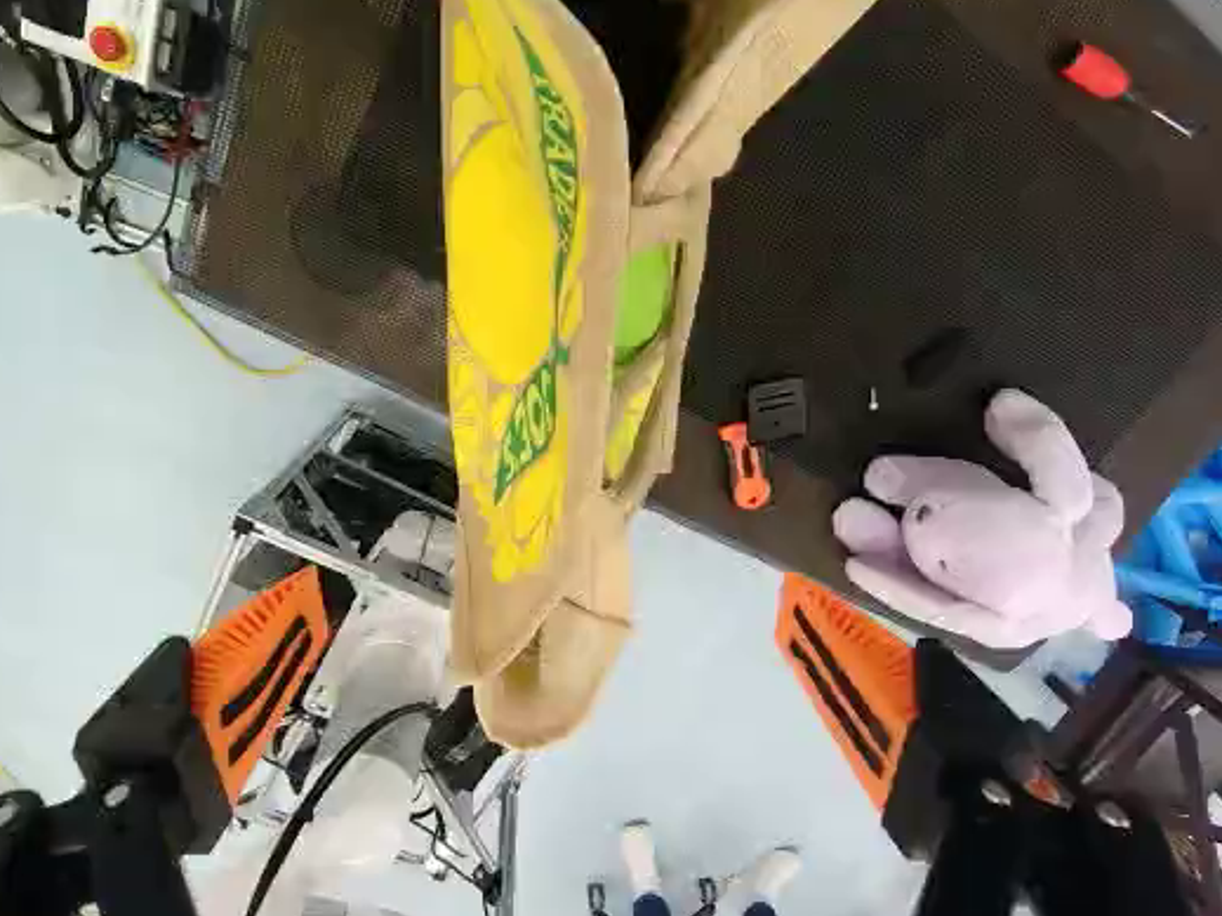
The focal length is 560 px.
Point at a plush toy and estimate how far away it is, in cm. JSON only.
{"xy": [997, 563], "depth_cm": 46.9}
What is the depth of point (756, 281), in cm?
53.6
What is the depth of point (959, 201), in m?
0.511
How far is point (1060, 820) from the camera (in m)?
0.103
